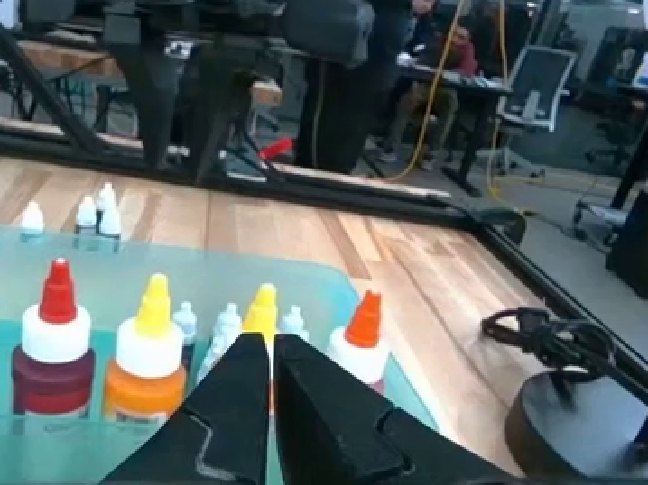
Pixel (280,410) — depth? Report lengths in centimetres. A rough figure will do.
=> 9 cm
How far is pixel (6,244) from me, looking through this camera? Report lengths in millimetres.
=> 344 mm
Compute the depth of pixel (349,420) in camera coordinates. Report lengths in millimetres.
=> 73 mm
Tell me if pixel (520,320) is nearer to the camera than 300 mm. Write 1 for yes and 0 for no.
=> 0
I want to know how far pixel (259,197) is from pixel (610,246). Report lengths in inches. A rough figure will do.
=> 132 in
